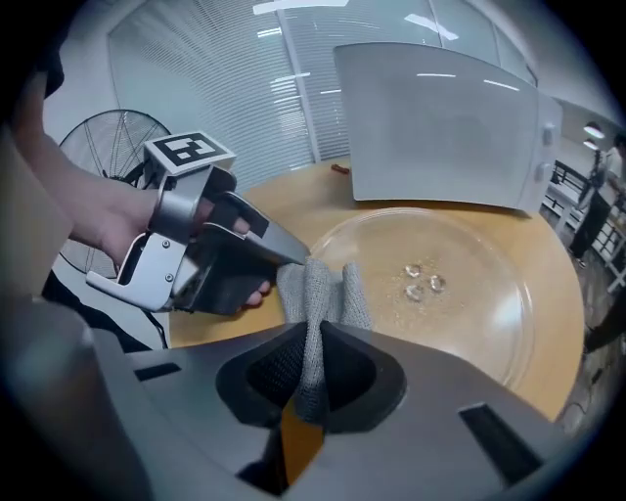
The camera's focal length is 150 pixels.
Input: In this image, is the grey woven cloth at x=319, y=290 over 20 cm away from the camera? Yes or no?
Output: no
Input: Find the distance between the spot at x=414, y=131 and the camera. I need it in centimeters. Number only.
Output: 14.9
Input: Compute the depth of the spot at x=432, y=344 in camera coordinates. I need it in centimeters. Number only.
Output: 8.6
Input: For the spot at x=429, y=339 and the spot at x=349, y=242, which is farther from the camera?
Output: spot at x=349, y=242
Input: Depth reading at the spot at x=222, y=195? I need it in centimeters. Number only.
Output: 10.9
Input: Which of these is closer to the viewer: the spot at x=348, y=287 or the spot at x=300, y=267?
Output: spot at x=348, y=287
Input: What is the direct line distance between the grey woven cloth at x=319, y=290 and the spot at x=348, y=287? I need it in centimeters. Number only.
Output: 2.5
